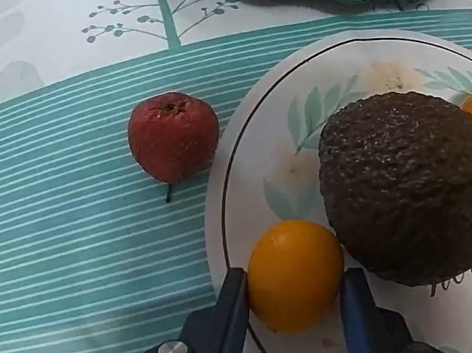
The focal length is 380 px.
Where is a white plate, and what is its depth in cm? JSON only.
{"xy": [272, 149], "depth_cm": 15.5}
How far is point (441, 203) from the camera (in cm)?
9.4
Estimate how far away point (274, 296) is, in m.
0.110
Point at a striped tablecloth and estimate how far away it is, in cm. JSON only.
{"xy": [42, 260], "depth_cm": 12.6}
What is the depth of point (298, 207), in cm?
14.8
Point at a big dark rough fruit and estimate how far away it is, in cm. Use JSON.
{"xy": [411, 186], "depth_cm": 9.7}
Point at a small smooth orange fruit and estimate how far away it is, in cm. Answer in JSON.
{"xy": [294, 283], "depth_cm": 10.8}
